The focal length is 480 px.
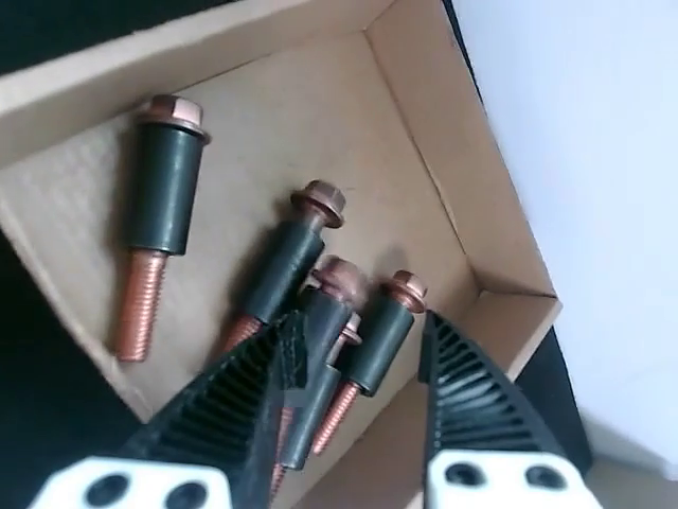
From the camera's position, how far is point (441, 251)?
0.247 m

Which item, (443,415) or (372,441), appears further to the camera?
(372,441)

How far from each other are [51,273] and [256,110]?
0.304ft

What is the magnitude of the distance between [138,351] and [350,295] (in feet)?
0.250

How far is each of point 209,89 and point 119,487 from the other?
14.0 centimetres

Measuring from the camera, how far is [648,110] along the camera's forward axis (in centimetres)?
19.6

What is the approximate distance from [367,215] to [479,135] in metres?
0.061

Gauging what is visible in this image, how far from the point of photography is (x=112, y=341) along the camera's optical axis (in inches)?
6.06

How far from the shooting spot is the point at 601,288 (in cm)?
24.6

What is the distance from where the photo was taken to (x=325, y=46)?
0.210 meters

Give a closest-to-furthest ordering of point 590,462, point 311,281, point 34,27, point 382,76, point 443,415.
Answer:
point 443,415 < point 34,27 < point 311,281 < point 382,76 < point 590,462

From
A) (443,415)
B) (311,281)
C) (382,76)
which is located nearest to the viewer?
(443,415)

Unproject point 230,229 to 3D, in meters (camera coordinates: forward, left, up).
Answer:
(0.181, 0.039, 0.007)

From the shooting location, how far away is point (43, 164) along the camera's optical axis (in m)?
0.145

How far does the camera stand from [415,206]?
23.8 centimetres

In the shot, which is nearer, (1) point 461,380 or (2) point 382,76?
(1) point 461,380

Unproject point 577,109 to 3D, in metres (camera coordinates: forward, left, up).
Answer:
(0.216, -0.108, 0.062)

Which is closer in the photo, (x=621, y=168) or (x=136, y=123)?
(x=136, y=123)

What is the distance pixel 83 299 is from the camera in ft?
0.490

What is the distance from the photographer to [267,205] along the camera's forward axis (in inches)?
7.52

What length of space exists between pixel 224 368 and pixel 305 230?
8.7cm

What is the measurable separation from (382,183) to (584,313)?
5.22 inches

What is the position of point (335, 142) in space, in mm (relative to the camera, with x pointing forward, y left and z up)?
(211, 0, 46)
